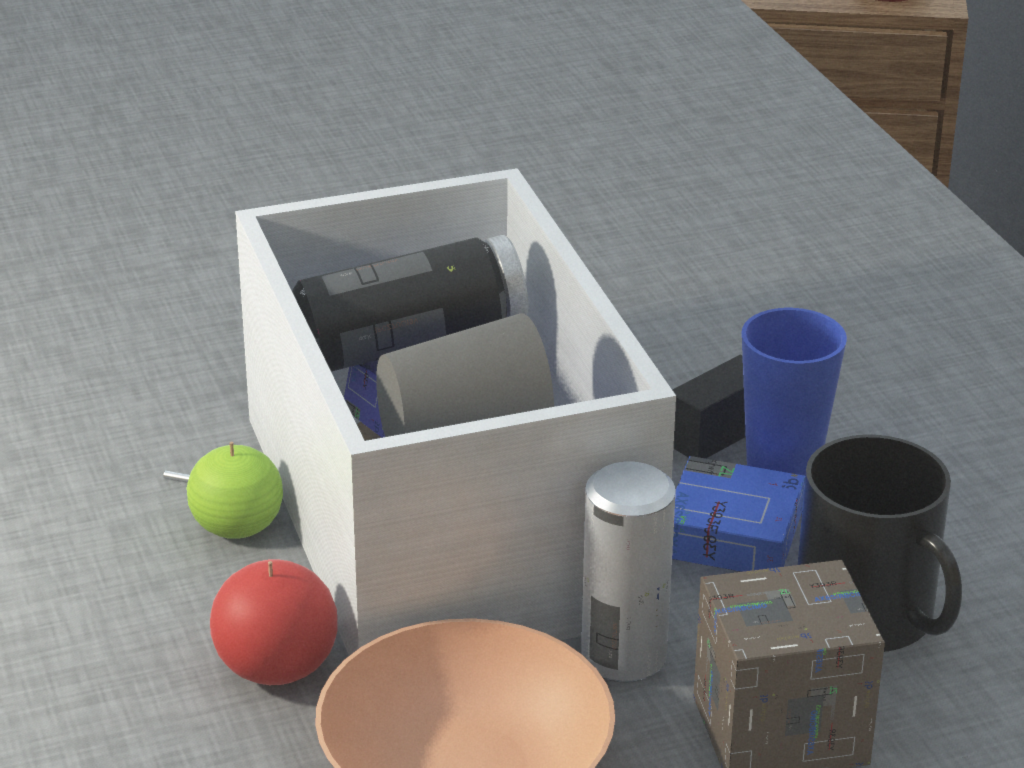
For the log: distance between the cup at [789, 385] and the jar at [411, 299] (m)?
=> 0.25 meters
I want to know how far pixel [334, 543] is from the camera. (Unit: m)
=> 1.46 meters
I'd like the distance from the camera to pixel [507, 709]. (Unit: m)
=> 1.43 meters
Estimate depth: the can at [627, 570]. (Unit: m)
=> 1.41 meters
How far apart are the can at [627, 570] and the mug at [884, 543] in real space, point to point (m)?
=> 0.16 meters
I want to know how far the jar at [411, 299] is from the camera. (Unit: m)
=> 1.55 meters
